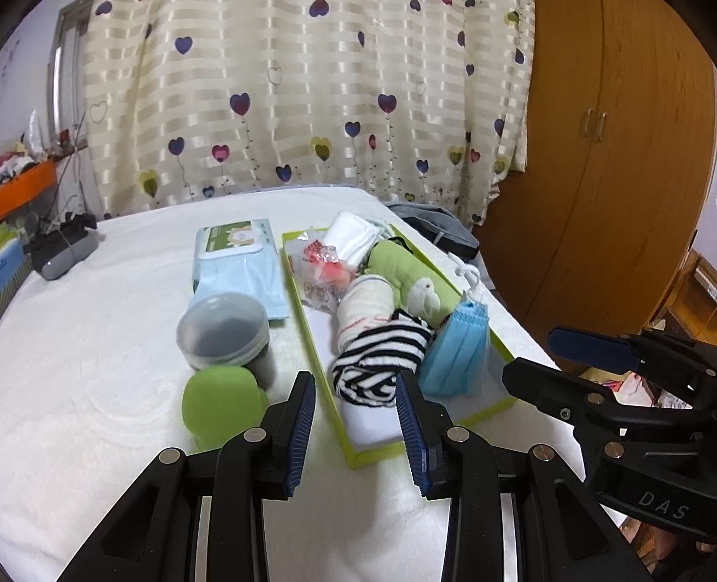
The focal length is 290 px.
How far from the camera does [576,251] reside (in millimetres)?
732

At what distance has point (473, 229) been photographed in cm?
111.0

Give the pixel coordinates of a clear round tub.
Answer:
(223,327)

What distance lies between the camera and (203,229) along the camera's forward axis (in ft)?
1.00

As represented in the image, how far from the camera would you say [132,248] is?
0.36m

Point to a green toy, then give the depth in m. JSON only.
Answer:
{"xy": [401, 276], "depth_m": 0.262}

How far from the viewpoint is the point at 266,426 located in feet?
0.27

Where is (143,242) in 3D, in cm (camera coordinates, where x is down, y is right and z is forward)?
(-8.6, -35.6, 38.1)

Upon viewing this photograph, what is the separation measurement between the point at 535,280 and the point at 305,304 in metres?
0.94

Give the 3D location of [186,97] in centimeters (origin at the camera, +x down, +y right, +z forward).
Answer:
(-46.7, -40.3, 48.6)

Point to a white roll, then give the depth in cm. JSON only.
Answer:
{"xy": [362, 308], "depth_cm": 22.6}

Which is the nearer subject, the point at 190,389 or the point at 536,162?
the point at 190,389

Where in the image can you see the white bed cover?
[95,408]

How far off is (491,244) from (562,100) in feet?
2.11

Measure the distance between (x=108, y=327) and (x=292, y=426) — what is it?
305 millimetres

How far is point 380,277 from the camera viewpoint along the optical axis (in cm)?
26.3

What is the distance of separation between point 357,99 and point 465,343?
0.74 m

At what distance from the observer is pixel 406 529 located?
0.14 m

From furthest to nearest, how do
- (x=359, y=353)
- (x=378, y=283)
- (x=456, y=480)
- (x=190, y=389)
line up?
(x=378, y=283), (x=359, y=353), (x=190, y=389), (x=456, y=480)

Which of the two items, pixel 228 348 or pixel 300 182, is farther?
pixel 300 182

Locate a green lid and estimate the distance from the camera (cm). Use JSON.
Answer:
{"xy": [223, 400], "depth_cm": 14.0}

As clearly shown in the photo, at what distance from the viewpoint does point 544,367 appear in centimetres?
10.1

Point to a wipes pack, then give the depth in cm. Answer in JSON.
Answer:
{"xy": [236, 262], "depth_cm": 23.8}
